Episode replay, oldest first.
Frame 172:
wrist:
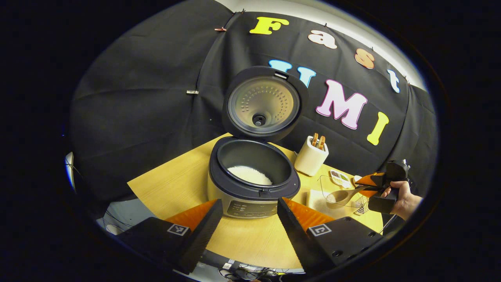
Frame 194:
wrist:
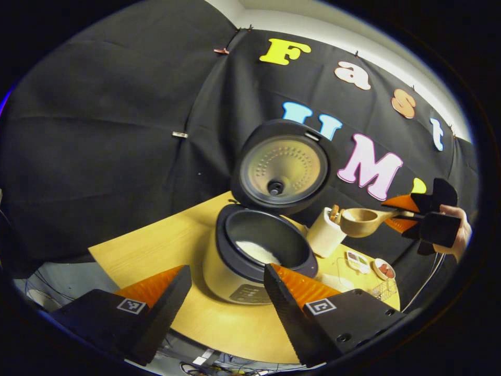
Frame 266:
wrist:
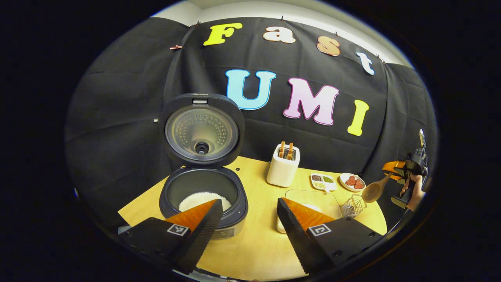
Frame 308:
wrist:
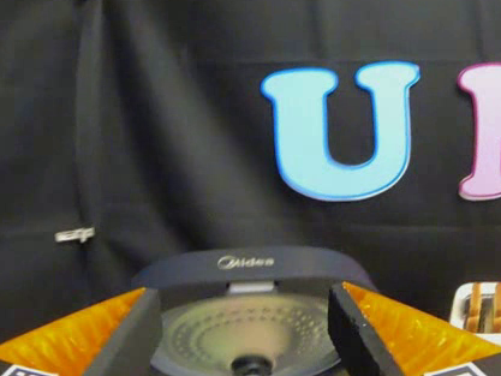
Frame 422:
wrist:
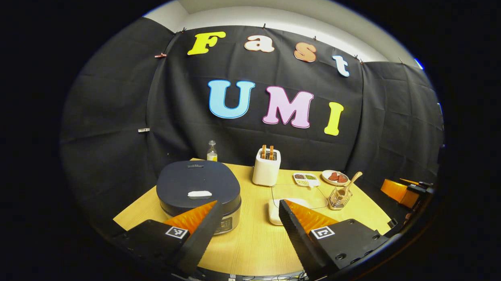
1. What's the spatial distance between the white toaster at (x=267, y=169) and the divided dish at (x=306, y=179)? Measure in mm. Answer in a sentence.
A string stretched from the white toaster at (x=267, y=169) to the divided dish at (x=306, y=179) would measure 292 millimetres.
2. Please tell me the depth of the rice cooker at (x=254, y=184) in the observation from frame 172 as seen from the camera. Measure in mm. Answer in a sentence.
Relative to the camera, the rice cooker at (x=254, y=184) in the observation from frame 172 sits at a depth of 230 millimetres.
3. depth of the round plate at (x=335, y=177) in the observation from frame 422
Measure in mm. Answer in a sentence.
Measured from the camera, the round plate at (x=335, y=177) in the observation from frame 422 is 664 millimetres away.
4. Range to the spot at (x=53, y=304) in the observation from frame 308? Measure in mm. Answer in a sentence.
The spot at (x=53, y=304) in the observation from frame 308 lies at roughly 847 millimetres from the camera.
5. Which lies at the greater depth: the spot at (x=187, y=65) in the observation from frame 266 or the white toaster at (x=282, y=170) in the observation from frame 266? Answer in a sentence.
When the spot at (x=187, y=65) in the observation from frame 266 and the white toaster at (x=282, y=170) in the observation from frame 266 are compared by camera distance, the farther is the spot at (x=187, y=65) in the observation from frame 266.
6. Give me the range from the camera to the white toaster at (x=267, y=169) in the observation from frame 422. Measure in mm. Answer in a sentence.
Along the camera's viewing axis, the white toaster at (x=267, y=169) in the observation from frame 422 is 596 millimetres out.
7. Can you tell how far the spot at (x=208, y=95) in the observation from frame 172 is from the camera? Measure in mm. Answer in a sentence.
Seen from the camera, the spot at (x=208, y=95) in the observation from frame 172 lies at a depth of 869 millimetres.
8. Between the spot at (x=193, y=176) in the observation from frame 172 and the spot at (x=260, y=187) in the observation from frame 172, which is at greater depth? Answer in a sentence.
Checking the spot at (x=193, y=176) in the observation from frame 172 against the spot at (x=260, y=187) in the observation from frame 172, the farther from the camera turns out to be the spot at (x=193, y=176) in the observation from frame 172.
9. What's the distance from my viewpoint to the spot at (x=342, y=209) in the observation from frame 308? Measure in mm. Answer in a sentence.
The estimated depth of the spot at (x=342, y=209) in the observation from frame 308 from the camera is 761 millimetres.
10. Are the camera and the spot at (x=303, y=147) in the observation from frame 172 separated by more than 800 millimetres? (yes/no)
no
